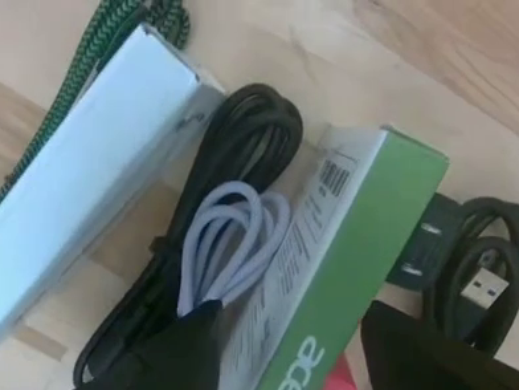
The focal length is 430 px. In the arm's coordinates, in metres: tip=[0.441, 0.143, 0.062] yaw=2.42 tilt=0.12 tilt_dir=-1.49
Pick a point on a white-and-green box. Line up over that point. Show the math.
White-and-green box: at (338, 280)
Going straight down, the gripper lands at: (295, 314)
Offset right in the image: about 0.009 m
Offset up in the image: about 0.014 m
Image right, in the arm's axes = (cos(yaw), sin(yaw)) = (cos(2.42), sin(2.42)) = (-0.751, 0.661)
Image up, in the arm's axes = (-sin(yaw), cos(yaw)) = (-0.661, -0.751)
Move = offset right * image right + offset up * image up = 0.009 * (-0.751, 0.661) + 0.014 * (-0.661, -0.751) = (-0.016, -0.005) m
Goal = tip + move = (0.441, 0.143) + (-0.016, -0.005) = (0.425, 0.138) m
Length of the move = sqrt((-0.016)^2 + (-0.005)^2) = 0.017 m
Lined up to begin with (within 0.02 m)? 0.017 < 0.02, so yes
